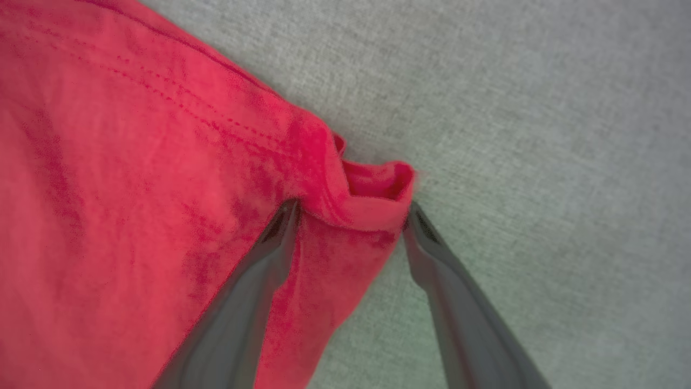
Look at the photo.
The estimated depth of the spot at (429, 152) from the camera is 75 mm.
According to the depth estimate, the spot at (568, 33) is 71 mm from the camera.
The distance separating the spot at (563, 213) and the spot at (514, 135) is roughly 31 mm.
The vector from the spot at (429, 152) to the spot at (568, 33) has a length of 52 mm.
